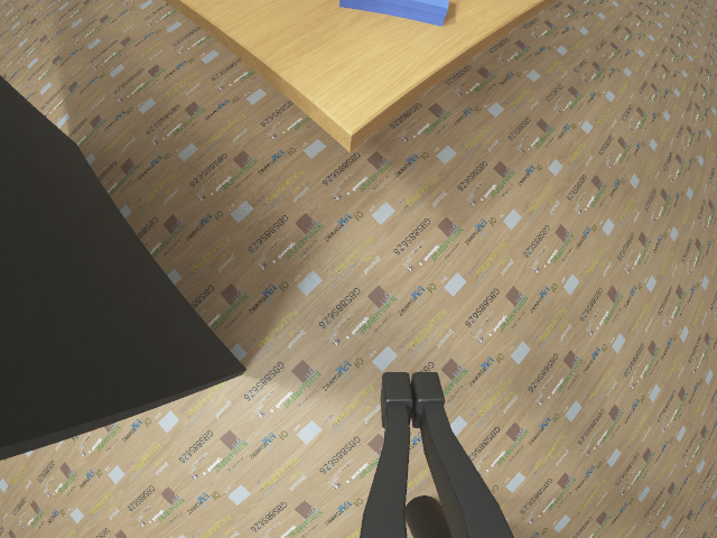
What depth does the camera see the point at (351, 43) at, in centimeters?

Around 27.6 cm

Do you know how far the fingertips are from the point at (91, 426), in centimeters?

Around 27.6 cm

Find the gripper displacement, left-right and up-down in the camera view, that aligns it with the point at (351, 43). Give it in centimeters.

Left 2.4 cm, up 15.2 cm

